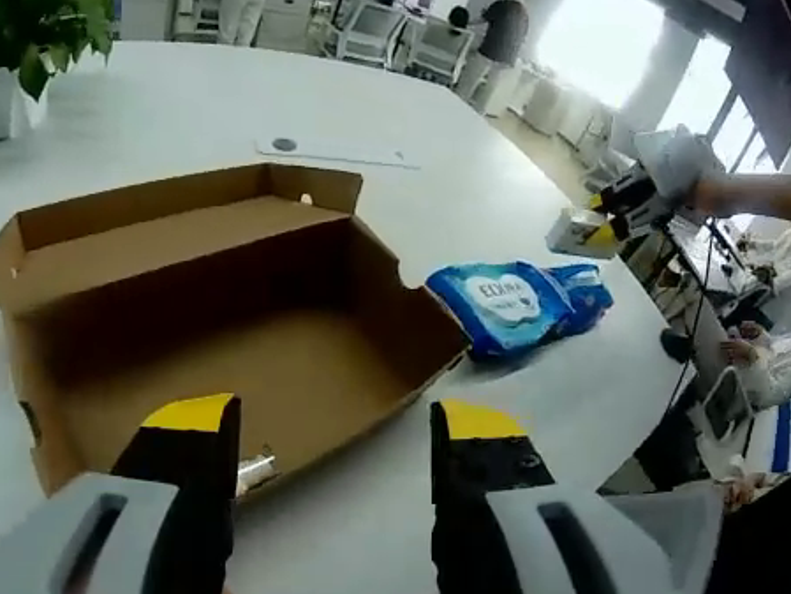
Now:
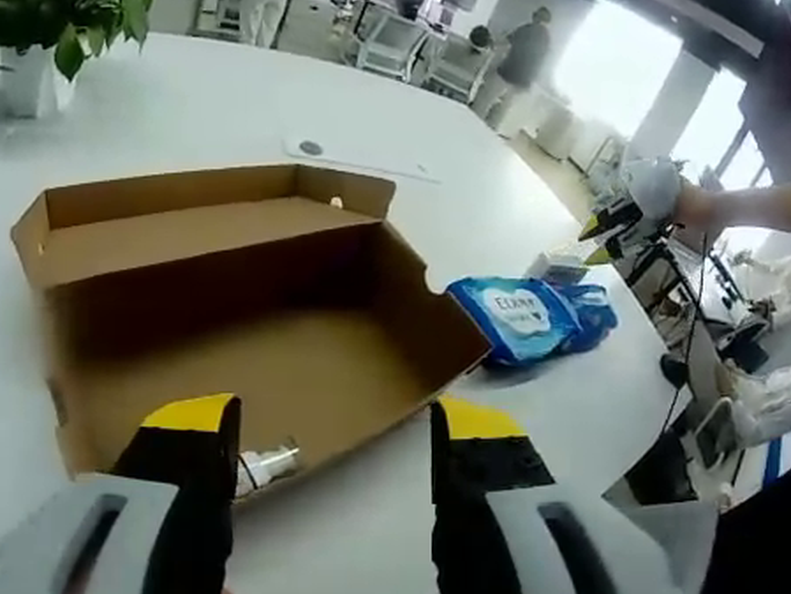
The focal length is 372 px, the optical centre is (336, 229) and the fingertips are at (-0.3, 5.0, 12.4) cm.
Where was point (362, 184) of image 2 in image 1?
[329, 179]
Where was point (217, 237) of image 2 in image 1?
[187, 245]
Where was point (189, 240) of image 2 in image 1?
[159, 251]
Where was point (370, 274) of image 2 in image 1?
[343, 271]
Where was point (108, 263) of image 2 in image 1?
[80, 281]
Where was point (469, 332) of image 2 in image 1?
[447, 325]
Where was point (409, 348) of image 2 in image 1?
[385, 345]
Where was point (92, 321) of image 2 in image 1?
[66, 340]
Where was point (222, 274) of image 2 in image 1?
[192, 282]
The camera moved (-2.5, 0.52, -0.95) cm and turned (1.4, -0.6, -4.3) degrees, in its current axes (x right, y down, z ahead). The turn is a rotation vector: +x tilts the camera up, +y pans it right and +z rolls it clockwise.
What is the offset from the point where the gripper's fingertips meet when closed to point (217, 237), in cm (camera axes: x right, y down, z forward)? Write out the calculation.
Match in image 1: (187, 245)
Lens distortion: too large to triangulate
Depth ≈ 28.2 cm
Right of the camera ≈ -9.3 cm
Down from the camera ≈ 0.6 cm
From the fingertips = (right, down, depth) − fingertips = (-9.3, 0.6, 28.2) − (-0.3, 5.0, 12.4) = (-9.0, -4.4, 15.8) cm
Between the fingers? no
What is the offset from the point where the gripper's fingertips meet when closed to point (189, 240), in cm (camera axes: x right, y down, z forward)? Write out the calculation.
Match in image 1: (159, 251)
Lens distortion: too large to triangulate
Depth ≈ 26.9 cm
Right of the camera ≈ -11.2 cm
Down from the camera ≈ 0.8 cm
From the fingertips = (right, down, depth) − fingertips = (-11.2, 0.8, 26.9) − (-0.3, 5.0, 12.4) = (-10.9, -4.2, 14.5) cm
Between the fingers? no
